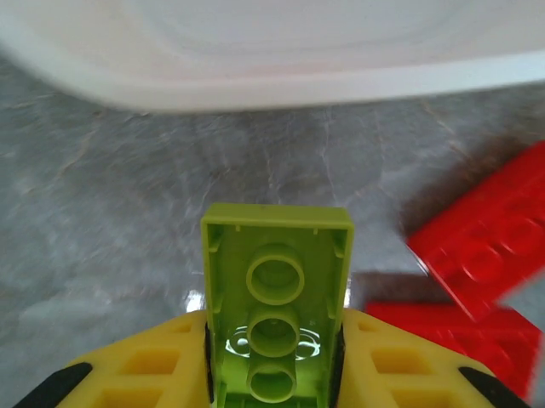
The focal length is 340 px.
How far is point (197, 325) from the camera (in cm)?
7.9
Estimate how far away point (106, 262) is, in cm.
14.5
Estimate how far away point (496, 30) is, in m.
0.118
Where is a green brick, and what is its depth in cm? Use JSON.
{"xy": [277, 259], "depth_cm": 7.6}
